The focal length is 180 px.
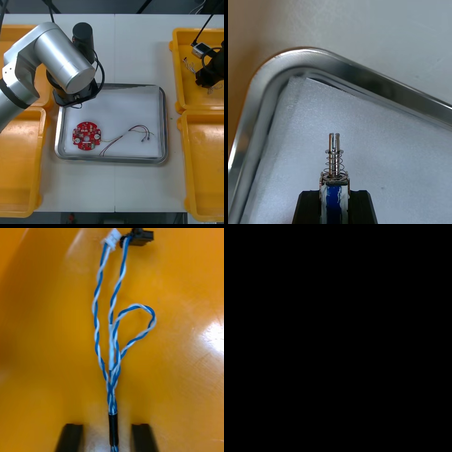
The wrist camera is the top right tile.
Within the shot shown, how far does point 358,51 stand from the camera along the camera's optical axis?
13.2 centimetres

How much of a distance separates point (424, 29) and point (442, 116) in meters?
0.063

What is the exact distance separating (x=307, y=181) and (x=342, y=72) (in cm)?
10.5

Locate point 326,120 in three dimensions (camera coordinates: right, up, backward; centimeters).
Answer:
(-1.0, -0.6, -14.4)

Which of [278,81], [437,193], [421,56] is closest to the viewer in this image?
[278,81]

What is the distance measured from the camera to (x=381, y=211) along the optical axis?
17.3 cm

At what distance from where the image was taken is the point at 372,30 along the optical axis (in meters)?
0.128

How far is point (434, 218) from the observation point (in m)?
0.177

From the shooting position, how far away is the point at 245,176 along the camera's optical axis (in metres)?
0.141

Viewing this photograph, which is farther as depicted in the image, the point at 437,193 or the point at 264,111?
the point at 437,193

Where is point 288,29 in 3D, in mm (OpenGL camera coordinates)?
(-36, 58, -126)

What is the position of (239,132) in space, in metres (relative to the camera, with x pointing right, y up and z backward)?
(-0.066, -0.013, -0.117)

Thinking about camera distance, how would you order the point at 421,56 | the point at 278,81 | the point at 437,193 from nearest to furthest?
the point at 278,81, the point at 421,56, the point at 437,193

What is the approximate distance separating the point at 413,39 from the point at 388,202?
0.141m

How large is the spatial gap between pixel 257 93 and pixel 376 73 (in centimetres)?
7.1

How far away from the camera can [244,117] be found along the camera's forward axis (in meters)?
0.113

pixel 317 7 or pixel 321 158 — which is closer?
pixel 317 7

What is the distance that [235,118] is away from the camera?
5.67 inches

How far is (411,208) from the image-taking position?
0.567 feet

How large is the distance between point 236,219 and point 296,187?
0.062 m

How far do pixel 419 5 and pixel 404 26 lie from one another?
0.61 inches

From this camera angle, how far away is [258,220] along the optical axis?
0.172 metres
